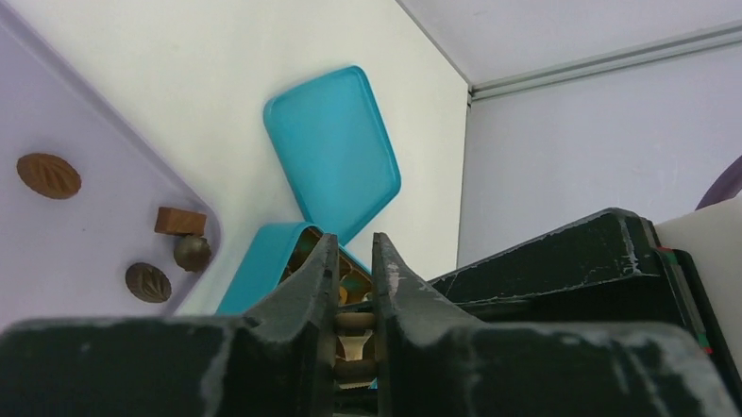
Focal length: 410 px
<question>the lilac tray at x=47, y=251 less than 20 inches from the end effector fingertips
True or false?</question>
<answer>True</answer>
